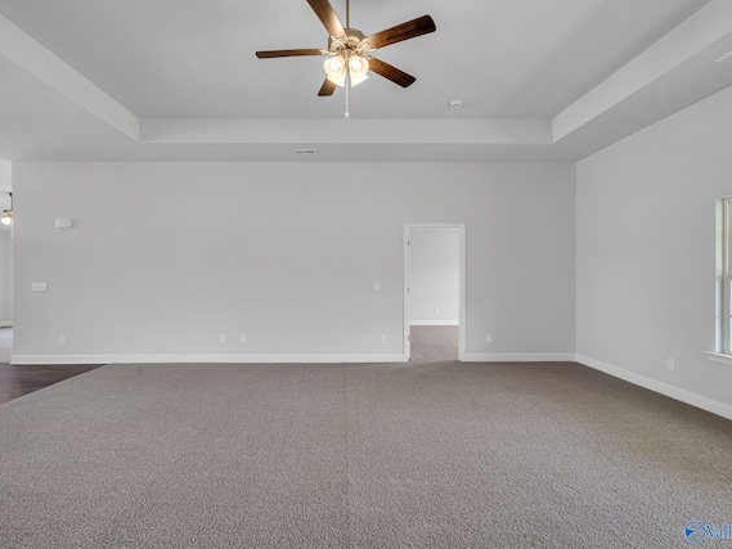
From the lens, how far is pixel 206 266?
197 inches

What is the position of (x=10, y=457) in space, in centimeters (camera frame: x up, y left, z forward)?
(-122, 237, 236)

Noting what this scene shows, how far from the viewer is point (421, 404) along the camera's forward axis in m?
3.48

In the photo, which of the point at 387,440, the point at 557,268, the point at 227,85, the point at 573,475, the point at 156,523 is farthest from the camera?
the point at 557,268

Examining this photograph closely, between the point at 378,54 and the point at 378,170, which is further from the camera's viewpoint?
the point at 378,170

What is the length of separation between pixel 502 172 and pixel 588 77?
1730mm

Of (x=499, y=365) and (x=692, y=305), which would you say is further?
(x=499, y=365)

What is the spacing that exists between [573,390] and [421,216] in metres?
2.73

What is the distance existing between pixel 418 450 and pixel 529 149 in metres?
3.84

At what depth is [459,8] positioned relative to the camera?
257cm

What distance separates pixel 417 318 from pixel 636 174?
18.7 ft

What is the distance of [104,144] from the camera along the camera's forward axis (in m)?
4.28

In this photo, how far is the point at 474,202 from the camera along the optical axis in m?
5.18

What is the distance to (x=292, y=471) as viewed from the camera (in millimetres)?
2258

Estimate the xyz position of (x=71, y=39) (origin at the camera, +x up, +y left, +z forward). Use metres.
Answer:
(1.83, 2.29, 2.77)

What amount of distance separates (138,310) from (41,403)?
174cm

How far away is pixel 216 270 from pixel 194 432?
8.77 ft

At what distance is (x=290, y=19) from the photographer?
2.64 metres

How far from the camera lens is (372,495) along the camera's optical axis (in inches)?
80.2

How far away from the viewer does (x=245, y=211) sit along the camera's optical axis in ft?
16.5

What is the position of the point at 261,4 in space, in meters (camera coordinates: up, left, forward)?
(1.84, 0.71, 2.48)

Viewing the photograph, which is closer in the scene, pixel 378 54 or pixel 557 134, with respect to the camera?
pixel 378 54

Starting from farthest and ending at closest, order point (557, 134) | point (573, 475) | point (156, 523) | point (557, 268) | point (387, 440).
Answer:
point (557, 268) → point (557, 134) → point (387, 440) → point (573, 475) → point (156, 523)
